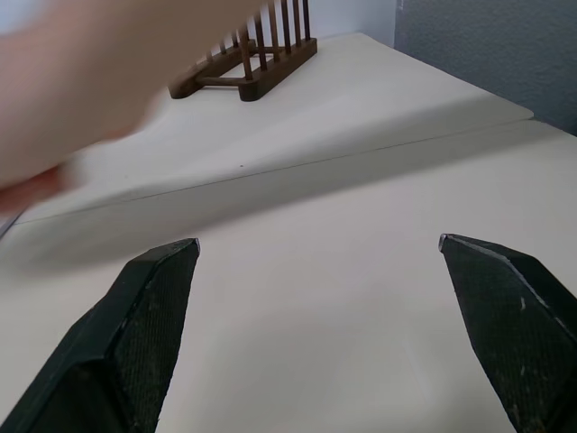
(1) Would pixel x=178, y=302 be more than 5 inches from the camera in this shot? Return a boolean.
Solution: False
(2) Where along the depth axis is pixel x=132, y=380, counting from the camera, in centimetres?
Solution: 6.2 centimetres.
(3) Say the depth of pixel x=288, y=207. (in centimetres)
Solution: 24.0 centimetres.
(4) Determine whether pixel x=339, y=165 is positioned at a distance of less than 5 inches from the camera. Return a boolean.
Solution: False
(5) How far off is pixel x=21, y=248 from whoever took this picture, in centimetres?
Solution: 24.1 centimetres.
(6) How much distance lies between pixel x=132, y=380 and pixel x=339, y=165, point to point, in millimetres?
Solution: 233 millimetres.
